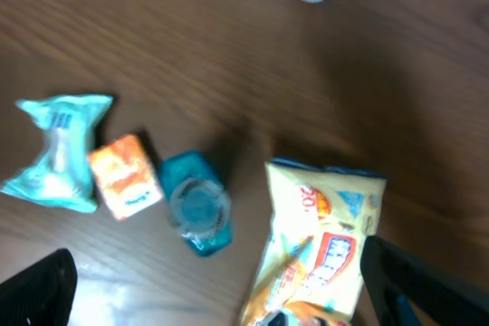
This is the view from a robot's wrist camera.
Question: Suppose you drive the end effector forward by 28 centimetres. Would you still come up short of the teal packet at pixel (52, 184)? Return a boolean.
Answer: False

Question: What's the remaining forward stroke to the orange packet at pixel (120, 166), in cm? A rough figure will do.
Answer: 19 centimetres.

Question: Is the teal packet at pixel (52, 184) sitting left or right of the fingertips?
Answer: Left.

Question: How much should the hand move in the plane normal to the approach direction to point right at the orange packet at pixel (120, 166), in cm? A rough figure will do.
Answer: Left: 9 centimetres, then down: 5 centimetres.

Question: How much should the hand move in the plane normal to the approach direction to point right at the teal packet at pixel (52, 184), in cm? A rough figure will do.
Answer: Left: 15 centimetres, then down: 6 centimetres.

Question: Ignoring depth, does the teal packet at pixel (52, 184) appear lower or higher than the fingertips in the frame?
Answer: Higher.

